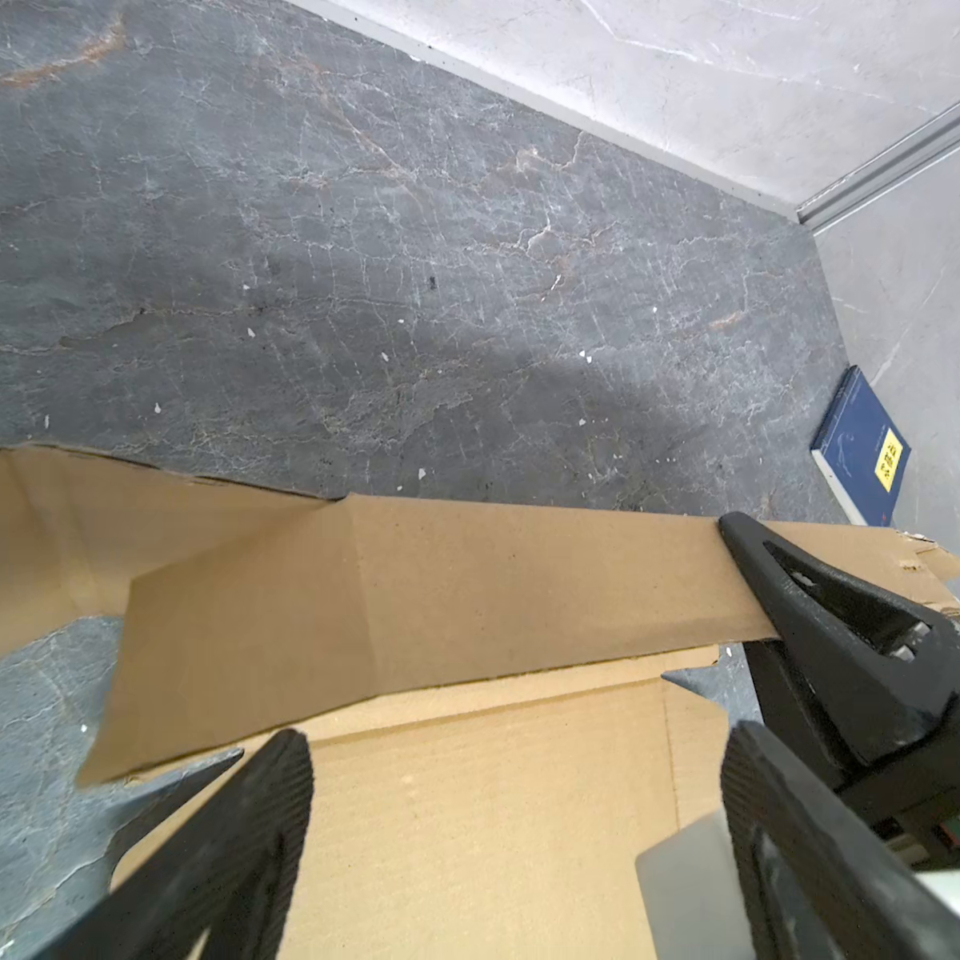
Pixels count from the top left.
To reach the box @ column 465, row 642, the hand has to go left.
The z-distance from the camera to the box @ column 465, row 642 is eleven centimetres.
